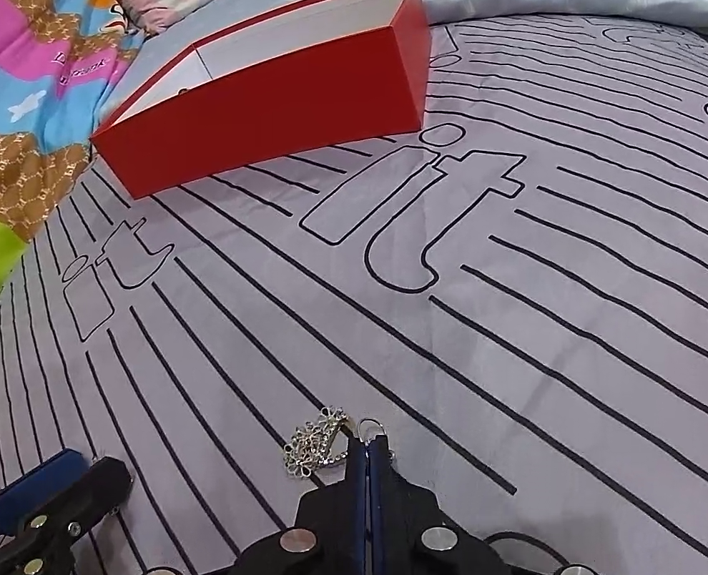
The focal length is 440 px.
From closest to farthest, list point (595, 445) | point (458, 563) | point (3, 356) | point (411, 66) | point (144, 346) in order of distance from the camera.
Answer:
point (458, 563) → point (595, 445) → point (144, 346) → point (411, 66) → point (3, 356)

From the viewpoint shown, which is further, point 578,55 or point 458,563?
point 578,55

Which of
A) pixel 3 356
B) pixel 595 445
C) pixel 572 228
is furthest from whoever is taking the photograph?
pixel 3 356

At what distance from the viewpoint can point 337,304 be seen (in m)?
0.175

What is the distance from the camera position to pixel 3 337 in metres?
0.270

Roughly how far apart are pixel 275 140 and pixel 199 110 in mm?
52

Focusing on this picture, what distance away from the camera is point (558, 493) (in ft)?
0.341

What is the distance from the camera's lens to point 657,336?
0.398ft

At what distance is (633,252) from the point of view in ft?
0.474

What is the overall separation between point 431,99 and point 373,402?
201mm

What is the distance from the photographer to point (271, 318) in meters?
0.183

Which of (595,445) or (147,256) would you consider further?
(147,256)

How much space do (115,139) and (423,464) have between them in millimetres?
289

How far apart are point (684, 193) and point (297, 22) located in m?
0.348

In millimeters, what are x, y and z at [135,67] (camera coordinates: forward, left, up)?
(582, 344, 359)

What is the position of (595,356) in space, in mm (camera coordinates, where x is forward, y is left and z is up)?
(126, -77, -20)

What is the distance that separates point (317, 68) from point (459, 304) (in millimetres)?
150

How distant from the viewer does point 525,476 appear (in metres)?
0.111

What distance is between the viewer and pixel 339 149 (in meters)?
0.252

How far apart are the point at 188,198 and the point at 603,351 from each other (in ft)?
0.843

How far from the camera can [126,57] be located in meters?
0.631

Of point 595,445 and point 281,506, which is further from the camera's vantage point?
point 281,506

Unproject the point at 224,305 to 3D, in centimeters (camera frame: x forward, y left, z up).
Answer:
(19.8, 5.9, -0.7)
